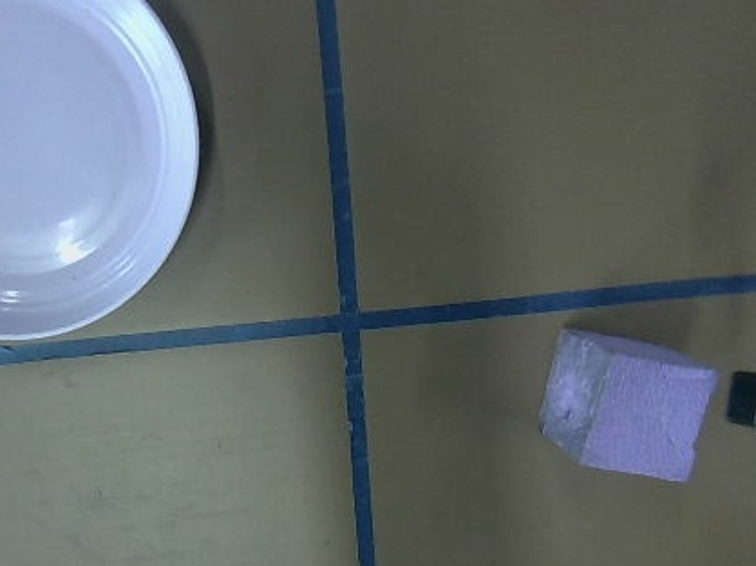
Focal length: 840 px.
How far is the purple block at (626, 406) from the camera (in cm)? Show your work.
Real size: about 8.0 cm
Edge pixels: (546, 385), (698, 426)
Apparent size = sqrt((698 - 546)^2 + (426 - 385)^2) = 157 px
Distance from the camera = focal length * real size / apparent size = 840 * 8.0 / 157 = 42.8 cm
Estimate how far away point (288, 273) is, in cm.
45.7
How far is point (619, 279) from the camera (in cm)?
45.8
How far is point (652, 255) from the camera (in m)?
0.455
